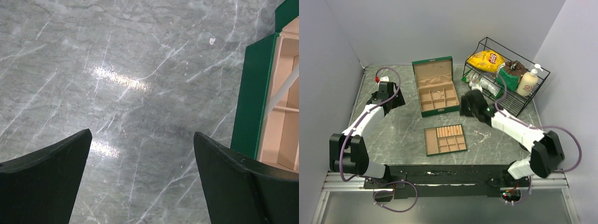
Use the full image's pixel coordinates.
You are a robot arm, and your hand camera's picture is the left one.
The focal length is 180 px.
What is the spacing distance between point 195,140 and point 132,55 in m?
0.17

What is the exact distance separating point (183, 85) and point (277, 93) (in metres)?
0.11

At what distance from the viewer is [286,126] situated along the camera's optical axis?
0.874 feet

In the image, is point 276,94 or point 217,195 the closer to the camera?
point 217,195

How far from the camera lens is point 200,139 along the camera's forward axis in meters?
0.13

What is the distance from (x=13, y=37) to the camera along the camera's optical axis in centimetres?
24.7

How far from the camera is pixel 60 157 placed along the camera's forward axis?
9.8 cm

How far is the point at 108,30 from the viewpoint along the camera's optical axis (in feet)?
0.83

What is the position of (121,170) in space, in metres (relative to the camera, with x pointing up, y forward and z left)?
(-0.086, 0.270, 0.040)

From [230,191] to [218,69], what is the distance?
219 mm

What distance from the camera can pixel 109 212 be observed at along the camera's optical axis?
27.4 centimetres

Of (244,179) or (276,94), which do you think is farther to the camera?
(276,94)

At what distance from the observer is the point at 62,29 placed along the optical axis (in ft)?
0.82

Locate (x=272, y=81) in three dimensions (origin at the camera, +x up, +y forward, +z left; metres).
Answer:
(0.037, 0.209, -0.143)

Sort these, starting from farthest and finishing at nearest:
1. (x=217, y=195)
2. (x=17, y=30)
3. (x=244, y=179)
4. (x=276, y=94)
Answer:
1. (x=17, y=30)
2. (x=276, y=94)
3. (x=217, y=195)
4. (x=244, y=179)

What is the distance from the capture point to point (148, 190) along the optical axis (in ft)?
0.90

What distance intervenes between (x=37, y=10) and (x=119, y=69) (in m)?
0.14
